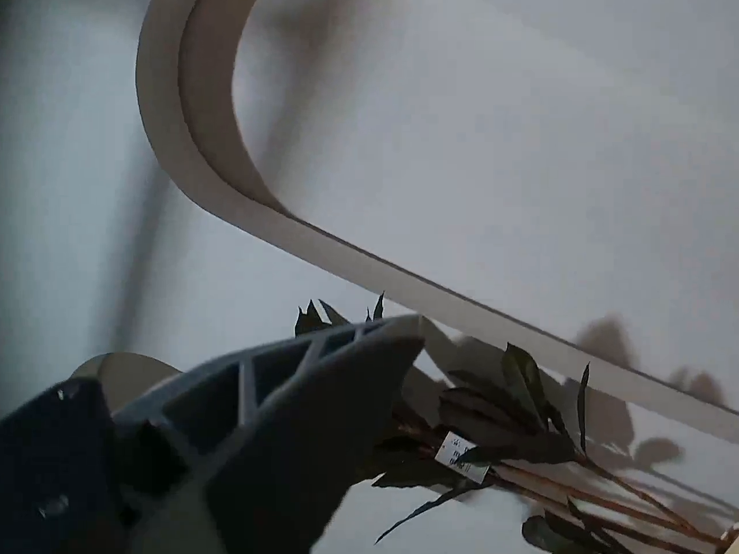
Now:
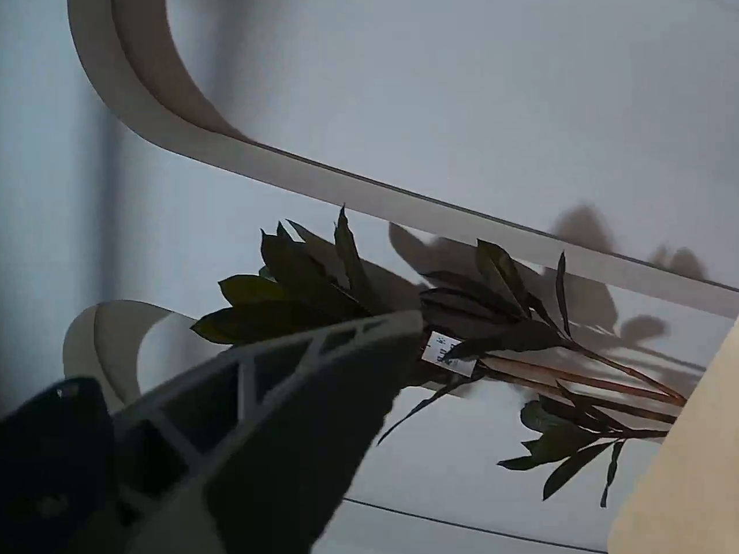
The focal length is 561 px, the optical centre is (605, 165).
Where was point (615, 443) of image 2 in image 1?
out of view
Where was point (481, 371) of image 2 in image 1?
[491, 479]
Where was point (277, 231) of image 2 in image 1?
[308, 309]
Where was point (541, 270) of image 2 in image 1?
[563, 380]
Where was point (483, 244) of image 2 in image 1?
[512, 349]
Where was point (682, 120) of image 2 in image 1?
[716, 244]
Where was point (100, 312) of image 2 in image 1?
[108, 361]
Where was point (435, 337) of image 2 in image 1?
[450, 437]
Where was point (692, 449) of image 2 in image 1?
out of view
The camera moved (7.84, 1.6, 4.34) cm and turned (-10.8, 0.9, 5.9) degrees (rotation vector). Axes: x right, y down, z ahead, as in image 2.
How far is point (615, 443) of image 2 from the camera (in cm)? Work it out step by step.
Same point in image 1: out of view, so can't triangulate
Depth by eye ≈ 134.7 cm
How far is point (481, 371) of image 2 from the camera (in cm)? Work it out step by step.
Same point in image 1: (491, 479)
Lens distortion: too large to triangulate
Depth by eye ≈ 137.9 cm
